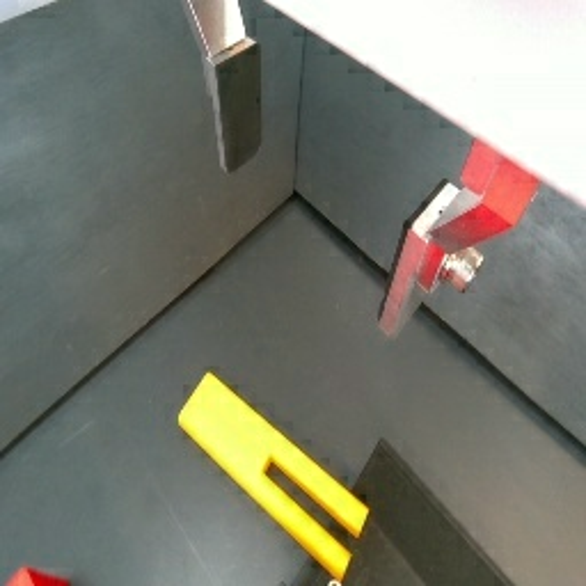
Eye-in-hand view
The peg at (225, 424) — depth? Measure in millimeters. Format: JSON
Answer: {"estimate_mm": 279}
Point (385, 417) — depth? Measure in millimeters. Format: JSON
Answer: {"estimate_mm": 298}
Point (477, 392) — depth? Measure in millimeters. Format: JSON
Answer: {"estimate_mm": 308}
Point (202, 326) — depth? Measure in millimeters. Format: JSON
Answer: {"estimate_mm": 341}
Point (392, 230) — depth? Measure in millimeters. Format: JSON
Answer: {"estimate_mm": 357}
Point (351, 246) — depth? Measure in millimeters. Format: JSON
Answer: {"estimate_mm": 387}
